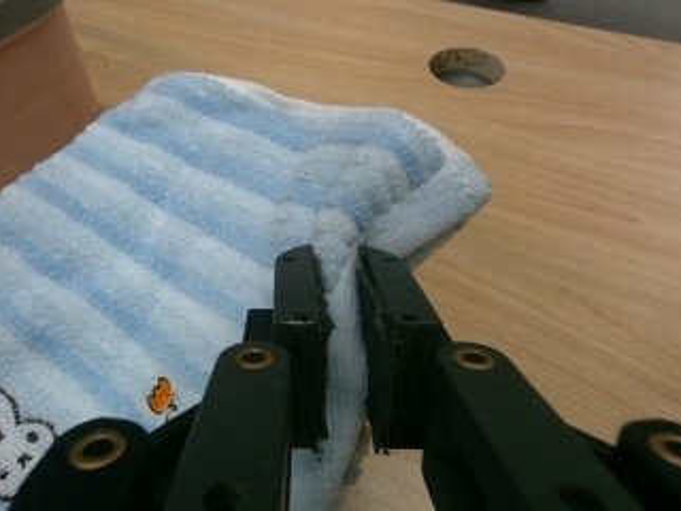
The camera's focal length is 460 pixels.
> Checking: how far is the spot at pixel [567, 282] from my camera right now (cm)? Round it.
I'd say 21 centimeters.
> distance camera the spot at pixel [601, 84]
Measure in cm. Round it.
Roughly 31 centimeters from the viewpoint.
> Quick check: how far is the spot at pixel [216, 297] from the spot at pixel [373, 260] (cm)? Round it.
Approximately 5 centimeters.
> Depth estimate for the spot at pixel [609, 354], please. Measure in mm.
Maybe 193 millimeters.
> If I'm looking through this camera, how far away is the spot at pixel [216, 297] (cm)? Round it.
It's about 12 centimeters away.
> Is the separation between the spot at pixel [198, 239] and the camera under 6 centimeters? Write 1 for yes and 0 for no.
0
